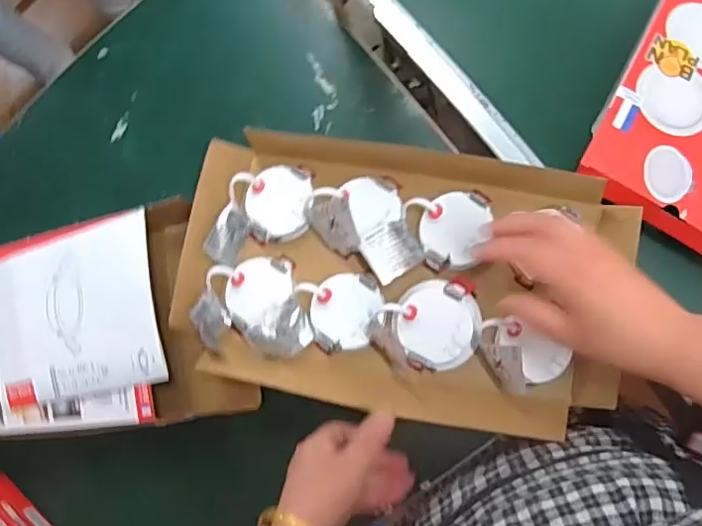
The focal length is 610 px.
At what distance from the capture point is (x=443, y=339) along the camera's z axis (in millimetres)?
470

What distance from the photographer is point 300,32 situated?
57.6cm

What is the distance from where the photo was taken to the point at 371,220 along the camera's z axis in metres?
0.487

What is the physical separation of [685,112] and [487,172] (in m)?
0.189

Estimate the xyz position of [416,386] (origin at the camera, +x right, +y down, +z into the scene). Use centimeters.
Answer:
(5.2, 9.8, 47.9)

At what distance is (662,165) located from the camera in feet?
1.520

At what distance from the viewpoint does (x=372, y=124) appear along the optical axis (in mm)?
549

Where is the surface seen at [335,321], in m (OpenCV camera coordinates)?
(-0.012, 0.047, 0.491)

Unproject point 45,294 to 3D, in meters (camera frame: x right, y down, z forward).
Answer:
(-0.287, 0.026, 0.517)

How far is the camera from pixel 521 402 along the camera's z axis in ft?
1.515

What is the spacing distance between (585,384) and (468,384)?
9.6 cm

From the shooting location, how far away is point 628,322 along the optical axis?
1.052ft

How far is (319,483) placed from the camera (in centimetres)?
40.3

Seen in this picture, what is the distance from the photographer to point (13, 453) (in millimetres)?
595
